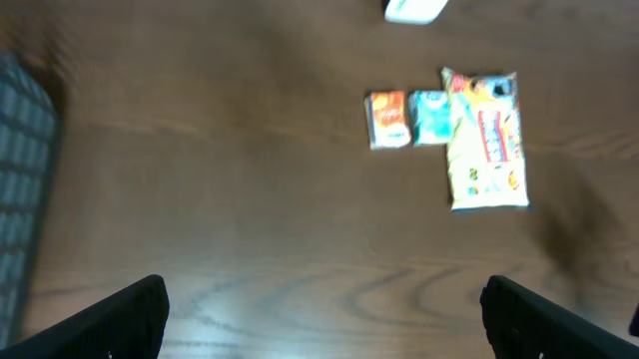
From the lens, the yellow wipes packet is about 461 mm away.
Physically, the yellow wipes packet is about 190 mm in length.
